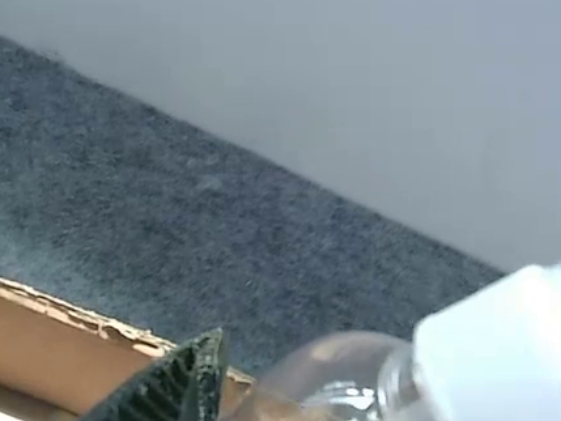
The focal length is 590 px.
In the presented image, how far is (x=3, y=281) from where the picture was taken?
0.468ft

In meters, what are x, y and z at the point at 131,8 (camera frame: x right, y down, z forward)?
(-0.063, -0.085, 0.254)

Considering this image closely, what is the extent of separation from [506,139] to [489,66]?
32 millimetres

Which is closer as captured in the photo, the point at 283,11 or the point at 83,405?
the point at 83,405

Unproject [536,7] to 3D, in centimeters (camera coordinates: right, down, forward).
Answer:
(8.8, -7.0, 20.7)

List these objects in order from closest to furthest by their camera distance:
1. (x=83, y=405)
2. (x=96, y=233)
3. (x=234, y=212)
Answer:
(x=83, y=405)
(x=96, y=233)
(x=234, y=212)

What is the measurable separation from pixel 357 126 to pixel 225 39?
0.07m

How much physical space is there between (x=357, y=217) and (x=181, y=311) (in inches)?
3.99

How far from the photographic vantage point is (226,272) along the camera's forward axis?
22.2 cm

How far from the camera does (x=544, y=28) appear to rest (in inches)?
8.29

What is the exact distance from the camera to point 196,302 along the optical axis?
207 mm

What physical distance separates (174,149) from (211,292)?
78 millimetres

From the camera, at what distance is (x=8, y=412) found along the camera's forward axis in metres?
0.16

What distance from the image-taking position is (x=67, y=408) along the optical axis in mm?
162

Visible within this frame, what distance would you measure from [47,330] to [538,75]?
0.19 metres

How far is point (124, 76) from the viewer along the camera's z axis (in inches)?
10.81

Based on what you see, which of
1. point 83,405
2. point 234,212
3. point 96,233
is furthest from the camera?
point 234,212

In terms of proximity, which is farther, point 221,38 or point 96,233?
point 221,38

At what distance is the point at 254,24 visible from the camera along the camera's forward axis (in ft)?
0.79

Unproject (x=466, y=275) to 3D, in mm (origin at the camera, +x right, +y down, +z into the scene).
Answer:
(83, 29, 264)

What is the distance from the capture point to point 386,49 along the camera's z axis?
232mm

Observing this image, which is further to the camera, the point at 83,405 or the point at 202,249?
the point at 202,249
